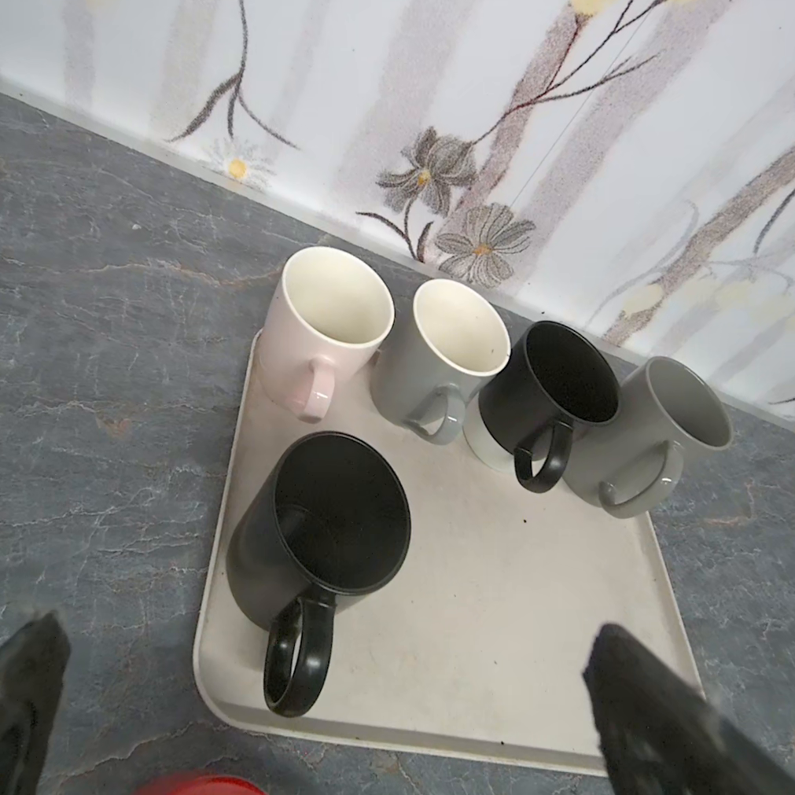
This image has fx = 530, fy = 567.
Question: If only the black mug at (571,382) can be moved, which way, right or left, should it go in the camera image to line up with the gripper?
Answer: Left

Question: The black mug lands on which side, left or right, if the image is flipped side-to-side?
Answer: Left

